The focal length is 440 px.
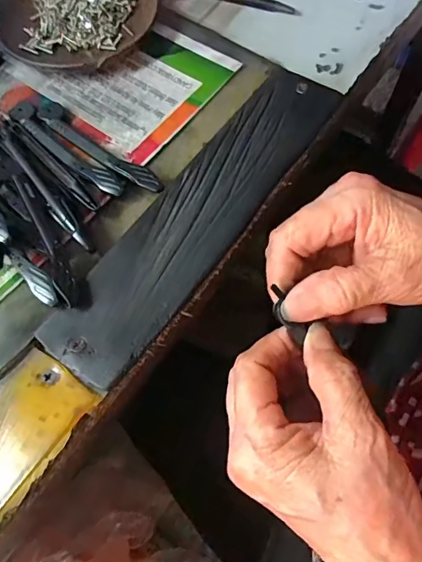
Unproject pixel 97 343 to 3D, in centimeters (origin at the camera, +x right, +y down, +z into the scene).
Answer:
(-5.6, 3.1, 21.5)

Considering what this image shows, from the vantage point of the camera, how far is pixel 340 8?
1.083 ft

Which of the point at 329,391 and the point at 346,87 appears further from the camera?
the point at 346,87

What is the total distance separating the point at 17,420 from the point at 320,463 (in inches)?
5.47

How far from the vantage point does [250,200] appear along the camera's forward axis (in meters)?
0.249

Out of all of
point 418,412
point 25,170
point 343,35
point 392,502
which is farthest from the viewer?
point 343,35

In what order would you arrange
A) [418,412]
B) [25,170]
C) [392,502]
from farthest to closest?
[418,412]
[25,170]
[392,502]

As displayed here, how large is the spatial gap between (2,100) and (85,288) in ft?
0.533

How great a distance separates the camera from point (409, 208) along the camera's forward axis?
20.4 centimetres

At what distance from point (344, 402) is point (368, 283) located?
54 millimetres

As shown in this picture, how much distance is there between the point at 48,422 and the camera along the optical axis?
0.210 metres

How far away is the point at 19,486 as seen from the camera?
0.195 metres

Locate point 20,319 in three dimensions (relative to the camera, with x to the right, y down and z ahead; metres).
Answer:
(-0.099, 0.020, 0.229)

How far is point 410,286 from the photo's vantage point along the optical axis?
20.1 cm

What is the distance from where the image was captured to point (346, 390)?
0.193 meters

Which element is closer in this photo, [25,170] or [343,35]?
[25,170]

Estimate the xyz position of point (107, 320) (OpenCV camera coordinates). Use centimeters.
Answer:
(-5.2, 2.0, 22.0)

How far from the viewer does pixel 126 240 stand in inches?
9.56

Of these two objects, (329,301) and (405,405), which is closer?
(329,301)

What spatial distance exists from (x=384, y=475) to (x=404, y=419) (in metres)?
0.130

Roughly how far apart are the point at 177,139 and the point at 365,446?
205 millimetres

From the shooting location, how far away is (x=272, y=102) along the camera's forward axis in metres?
0.275

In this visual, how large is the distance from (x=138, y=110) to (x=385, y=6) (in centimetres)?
20.7
